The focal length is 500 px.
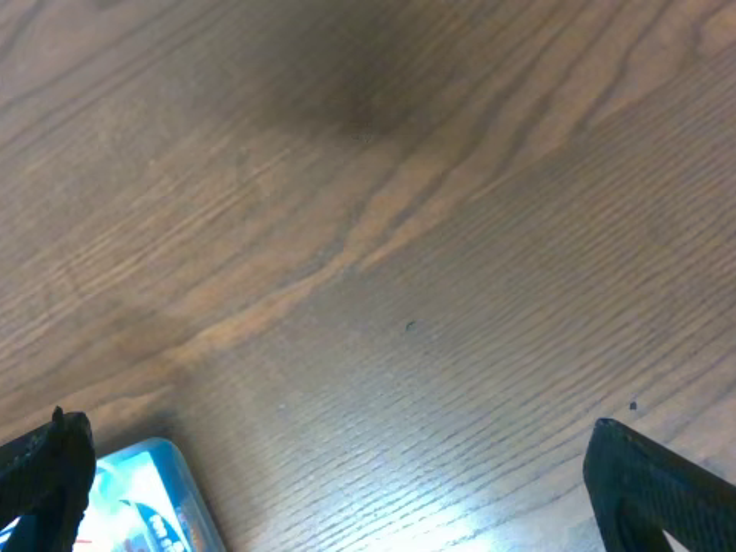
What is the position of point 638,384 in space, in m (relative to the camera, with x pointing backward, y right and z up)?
(-0.277, 0.146, -0.058)

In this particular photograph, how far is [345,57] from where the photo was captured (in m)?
0.306

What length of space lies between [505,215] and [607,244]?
0.188ft

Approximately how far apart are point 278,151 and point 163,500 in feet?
0.710

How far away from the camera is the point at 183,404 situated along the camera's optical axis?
30.9cm

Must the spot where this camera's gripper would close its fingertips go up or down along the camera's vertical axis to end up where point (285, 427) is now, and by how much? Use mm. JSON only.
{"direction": "down", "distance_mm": 57}

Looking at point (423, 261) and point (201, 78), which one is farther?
point (201, 78)

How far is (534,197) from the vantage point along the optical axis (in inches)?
11.33

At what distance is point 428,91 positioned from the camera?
0.978ft

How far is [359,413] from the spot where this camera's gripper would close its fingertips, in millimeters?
205

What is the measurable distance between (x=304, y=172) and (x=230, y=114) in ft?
0.208

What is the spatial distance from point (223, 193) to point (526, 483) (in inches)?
9.77

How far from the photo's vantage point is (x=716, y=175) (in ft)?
0.907

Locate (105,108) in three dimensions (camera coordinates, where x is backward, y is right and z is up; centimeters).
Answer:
(-32.5, -17.9, 11.4)

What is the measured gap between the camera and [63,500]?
0.083 metres

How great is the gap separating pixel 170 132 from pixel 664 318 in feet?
1.032

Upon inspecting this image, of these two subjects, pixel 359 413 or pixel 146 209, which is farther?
pixel 146 209

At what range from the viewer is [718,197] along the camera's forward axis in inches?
10.86

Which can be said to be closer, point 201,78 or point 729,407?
point 729,407

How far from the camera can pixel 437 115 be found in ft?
0.974

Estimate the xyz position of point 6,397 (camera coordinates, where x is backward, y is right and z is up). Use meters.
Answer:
(-0.325, -0.248, -0.084)

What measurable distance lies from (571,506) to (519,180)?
183mm

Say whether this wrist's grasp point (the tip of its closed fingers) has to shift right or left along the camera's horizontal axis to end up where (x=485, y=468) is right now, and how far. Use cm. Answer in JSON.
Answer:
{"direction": "right", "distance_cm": 7.2}

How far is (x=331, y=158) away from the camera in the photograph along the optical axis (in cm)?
30.4

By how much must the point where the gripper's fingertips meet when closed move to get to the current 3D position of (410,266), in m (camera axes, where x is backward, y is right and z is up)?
(-0.200, 0.030, 0.040)
